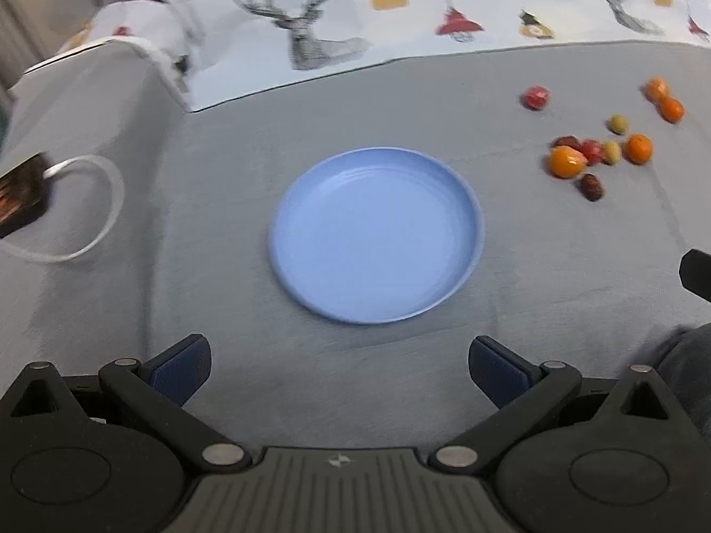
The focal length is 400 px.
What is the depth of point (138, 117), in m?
0.414
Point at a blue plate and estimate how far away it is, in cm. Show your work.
Position in the image: (295, 212)
Edge pixels: (268, 236), (481, 236)
Size in pixels = 481 - 268 = 213 px
Actual size ≈ 20.1 cm
Depth = focal length * actual size / size in pixels = 400 * 20.1 / 213 = 37.7 cm
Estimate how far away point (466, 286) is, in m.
0.348
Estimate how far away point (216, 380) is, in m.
0.337
